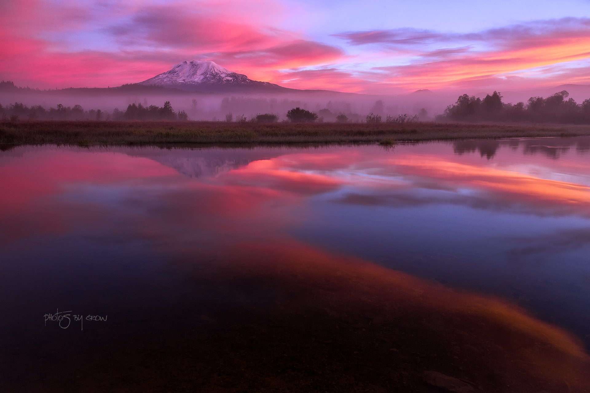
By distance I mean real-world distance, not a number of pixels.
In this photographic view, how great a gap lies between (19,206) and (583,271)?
10811 millimetres

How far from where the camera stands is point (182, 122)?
56.6 m

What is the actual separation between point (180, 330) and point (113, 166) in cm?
1323

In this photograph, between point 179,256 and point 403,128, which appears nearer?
point 179,256

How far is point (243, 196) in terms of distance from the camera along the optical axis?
955 centimetres

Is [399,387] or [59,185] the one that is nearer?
[399,387]

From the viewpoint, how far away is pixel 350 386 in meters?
2.90

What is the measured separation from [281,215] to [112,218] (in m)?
3.44

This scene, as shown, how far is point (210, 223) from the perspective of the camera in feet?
23.5

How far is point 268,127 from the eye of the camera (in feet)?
129

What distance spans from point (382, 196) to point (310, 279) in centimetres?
542

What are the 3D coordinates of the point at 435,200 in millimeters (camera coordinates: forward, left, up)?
(9219, -3530, -104)

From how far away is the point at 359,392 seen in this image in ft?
9.36

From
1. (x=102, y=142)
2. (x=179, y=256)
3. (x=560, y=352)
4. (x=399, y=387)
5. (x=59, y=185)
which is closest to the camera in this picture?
(x=399, y=387)

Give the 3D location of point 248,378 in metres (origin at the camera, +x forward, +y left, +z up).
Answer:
(2.97, 0.38, -1.47)

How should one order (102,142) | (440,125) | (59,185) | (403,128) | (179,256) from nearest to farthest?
1. (179,256)
2. (59,185)
3. (102,142)
4. (403,128)
5. (440,125)

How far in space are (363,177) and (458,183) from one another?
3051mm

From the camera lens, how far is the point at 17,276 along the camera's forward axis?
477cm

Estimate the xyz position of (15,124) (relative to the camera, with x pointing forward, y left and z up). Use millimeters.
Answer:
(34781, 26502, 6797)

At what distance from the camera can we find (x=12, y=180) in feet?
37.7

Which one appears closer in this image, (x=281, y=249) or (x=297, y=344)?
(x=297, y=344)

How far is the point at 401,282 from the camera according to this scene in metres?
4.72

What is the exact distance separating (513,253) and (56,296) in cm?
640
